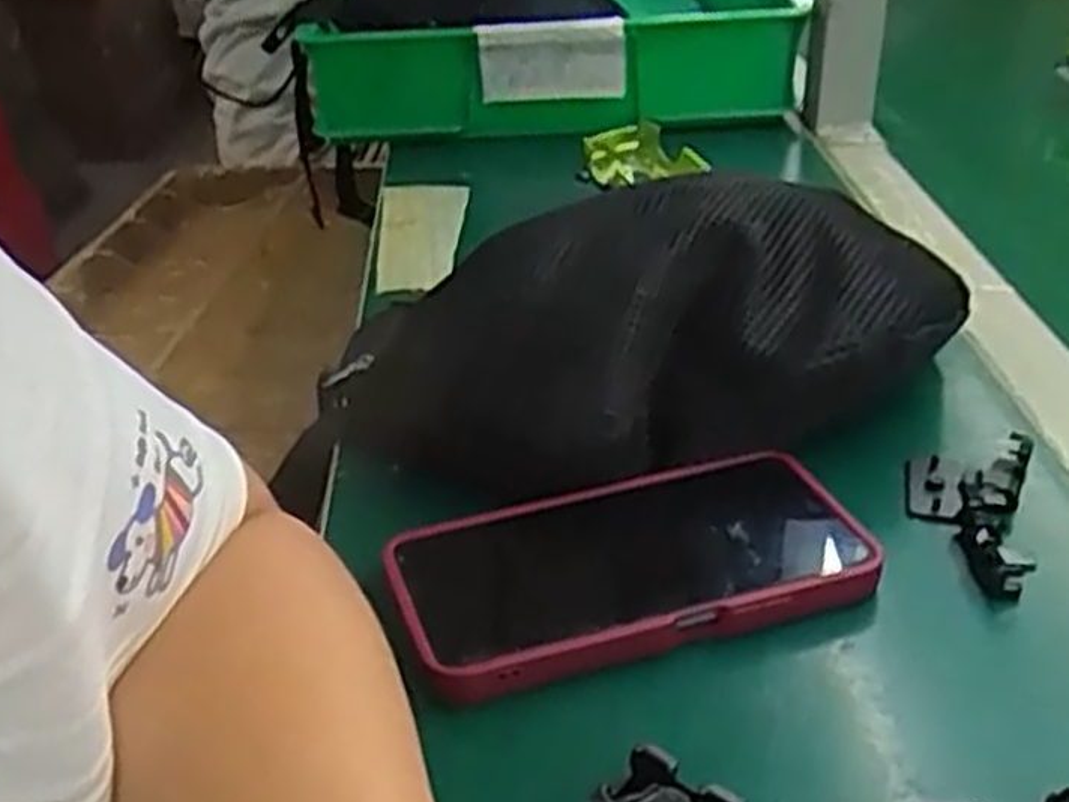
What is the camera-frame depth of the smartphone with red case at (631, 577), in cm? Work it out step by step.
Edge pixels: (402, 639), (861, 523)
Physical size across the line of sight ~ 17.2 cm
Size in the image = sqrt((861 - 402)**2 + (639 - 523)**2) = 473 px
Focal length ~ 1180 px
Depth = focal length * physical size / size in the image = 1180 * 17.2 / 473 = 42.9 cm
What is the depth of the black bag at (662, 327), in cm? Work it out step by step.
Edge pixels: (297, 441), (970, 313)
Physical size across the line of sight ~ 29.1 cm
Size in the image = sqrt((970 - 297)**2 + (441 - 313)**2) = 685 px
Depth = focal length * physical size / size in the image = 1180 * 29.1 / 685 = 50.1 cm
